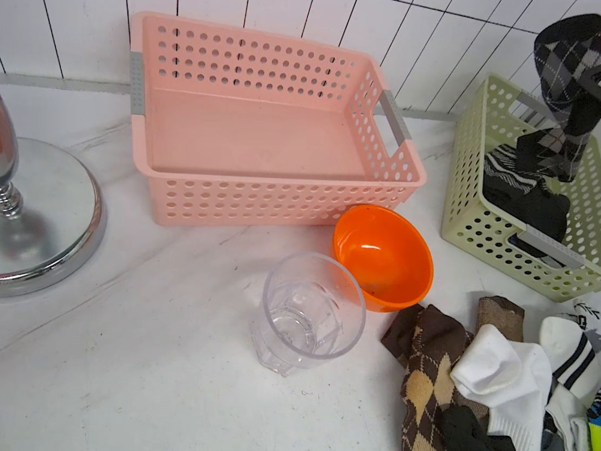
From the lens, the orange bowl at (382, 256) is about 41 centimeters away.
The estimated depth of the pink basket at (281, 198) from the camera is 36 centimeters.
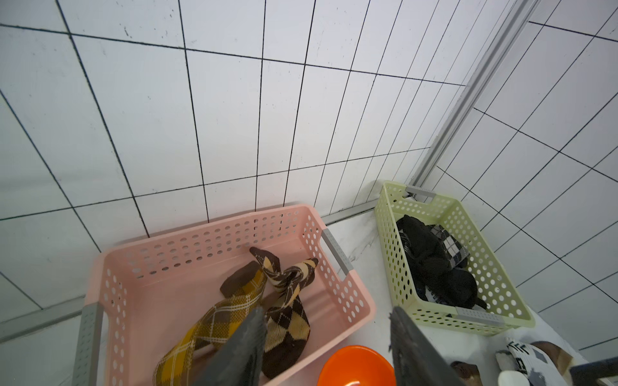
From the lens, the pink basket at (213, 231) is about 33 centimeters away.
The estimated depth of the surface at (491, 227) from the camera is 56 centimeters.
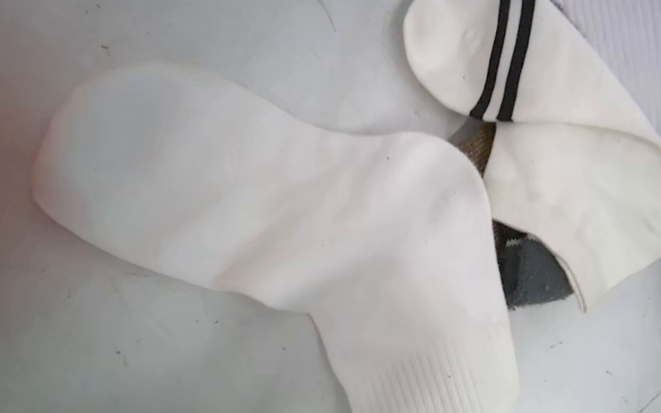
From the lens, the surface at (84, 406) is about 15 centimeters away.
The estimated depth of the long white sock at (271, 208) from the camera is 17 centimeters.
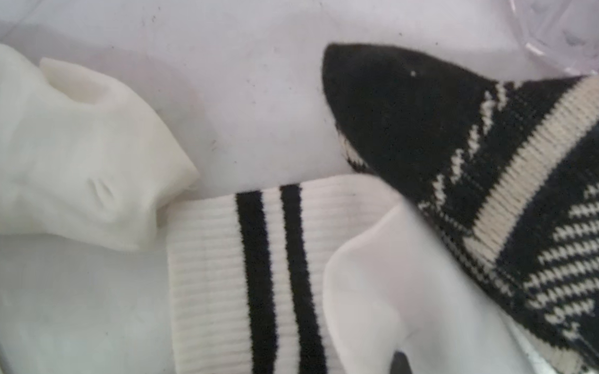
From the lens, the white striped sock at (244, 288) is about 13 centimeters away.
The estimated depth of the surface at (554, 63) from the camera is 10 centimeters.
